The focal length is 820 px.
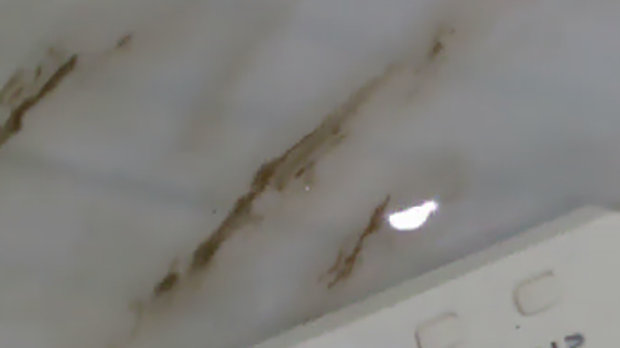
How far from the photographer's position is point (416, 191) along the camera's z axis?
339mm

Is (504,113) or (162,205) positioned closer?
(162,205)

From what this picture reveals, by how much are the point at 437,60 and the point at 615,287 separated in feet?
0.380

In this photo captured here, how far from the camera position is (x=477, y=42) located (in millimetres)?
339

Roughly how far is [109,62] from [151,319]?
10.2 cm

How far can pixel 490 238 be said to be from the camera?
1.138ft

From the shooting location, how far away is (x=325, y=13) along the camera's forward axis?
0.327 meters

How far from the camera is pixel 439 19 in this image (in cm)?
33.5

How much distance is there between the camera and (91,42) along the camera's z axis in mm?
312

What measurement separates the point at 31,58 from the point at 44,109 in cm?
1.9

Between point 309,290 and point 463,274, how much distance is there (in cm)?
6.3

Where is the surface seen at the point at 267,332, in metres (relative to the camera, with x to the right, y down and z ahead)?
(-0.017, 0.065, 0.333)

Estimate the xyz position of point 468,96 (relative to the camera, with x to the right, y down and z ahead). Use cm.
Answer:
(6.6, -3.2, 34.0)

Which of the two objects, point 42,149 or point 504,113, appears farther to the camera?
point 504,113

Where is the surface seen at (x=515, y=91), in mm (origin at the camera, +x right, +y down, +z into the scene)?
(86, -34, 344)

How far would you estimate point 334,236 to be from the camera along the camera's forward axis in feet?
1.099

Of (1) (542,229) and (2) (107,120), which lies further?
(1) (542,229)

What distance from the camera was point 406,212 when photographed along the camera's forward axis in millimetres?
339

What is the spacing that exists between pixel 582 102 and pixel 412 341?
126 millimetres

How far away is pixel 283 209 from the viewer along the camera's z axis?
0.330m

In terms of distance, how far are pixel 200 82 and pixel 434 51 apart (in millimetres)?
96
